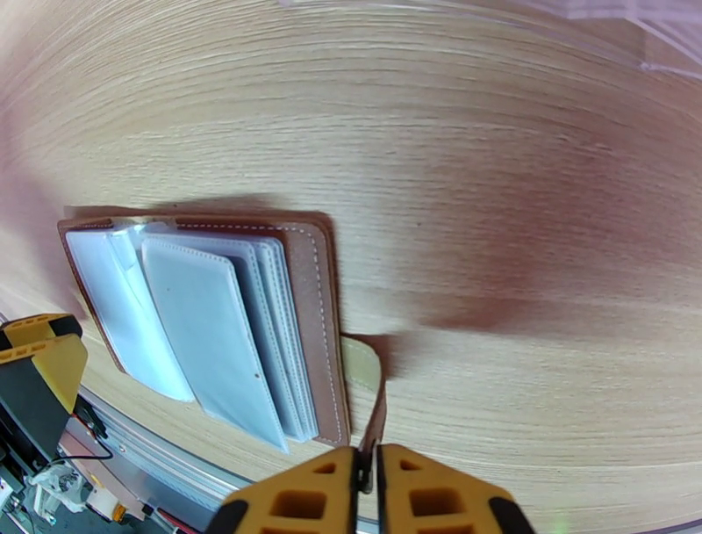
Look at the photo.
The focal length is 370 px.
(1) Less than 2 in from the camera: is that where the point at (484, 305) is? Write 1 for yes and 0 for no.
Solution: 0
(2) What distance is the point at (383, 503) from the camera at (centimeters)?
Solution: I'd estimate 6.6 cm.
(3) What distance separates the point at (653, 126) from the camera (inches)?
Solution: The point at (653, 126) sits about 2.4 in away.
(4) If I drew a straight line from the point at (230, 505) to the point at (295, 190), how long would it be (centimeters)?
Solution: About 8.2 cm apart.
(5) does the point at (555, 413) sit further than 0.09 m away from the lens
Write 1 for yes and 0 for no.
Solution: 1
